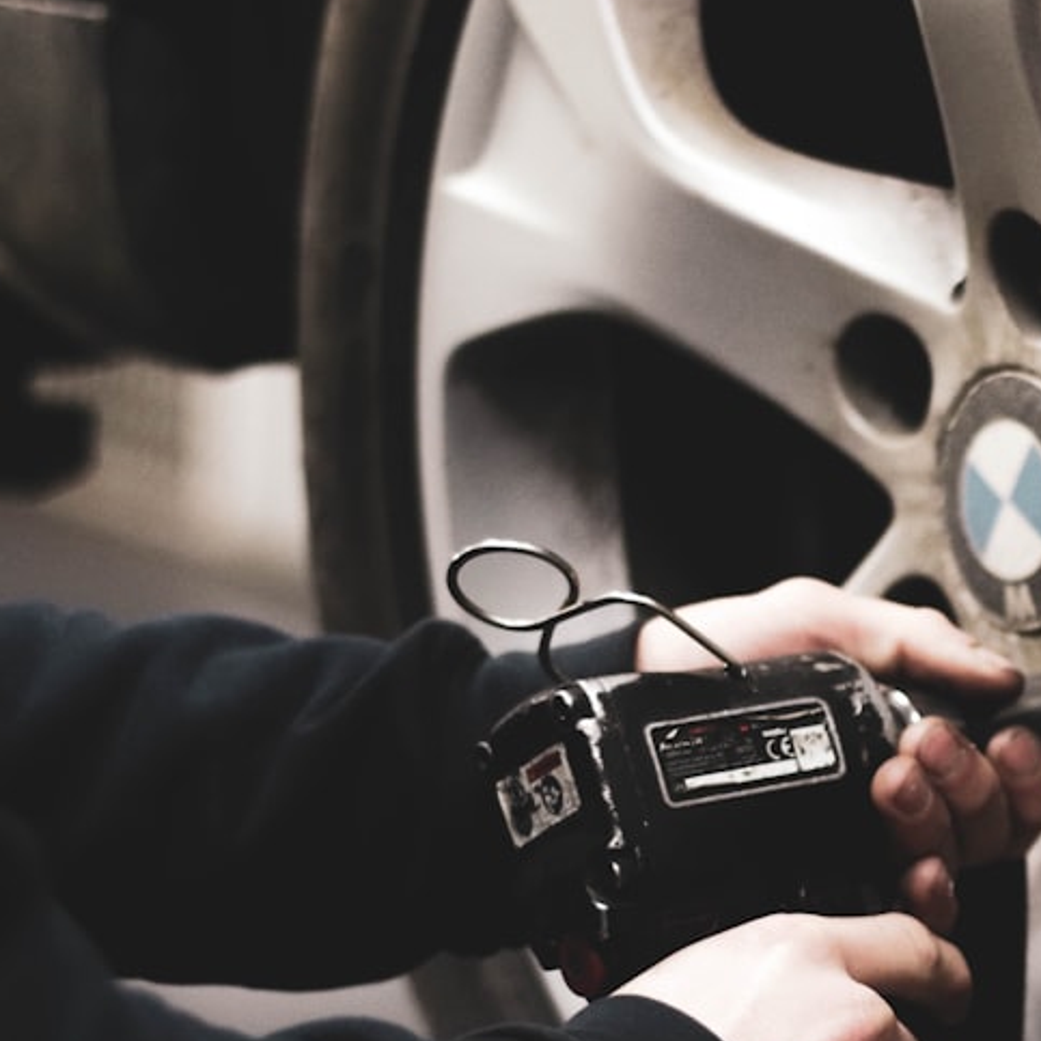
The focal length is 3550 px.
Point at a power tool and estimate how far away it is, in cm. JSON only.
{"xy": [712, 787], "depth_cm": 88.9}
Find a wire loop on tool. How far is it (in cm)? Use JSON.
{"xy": [563, 604], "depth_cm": 94.7}
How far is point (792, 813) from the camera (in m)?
0.901
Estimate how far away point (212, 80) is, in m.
1.227
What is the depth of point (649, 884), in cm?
87.4
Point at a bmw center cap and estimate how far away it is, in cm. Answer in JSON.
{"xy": [1018, 501], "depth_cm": 98.2}
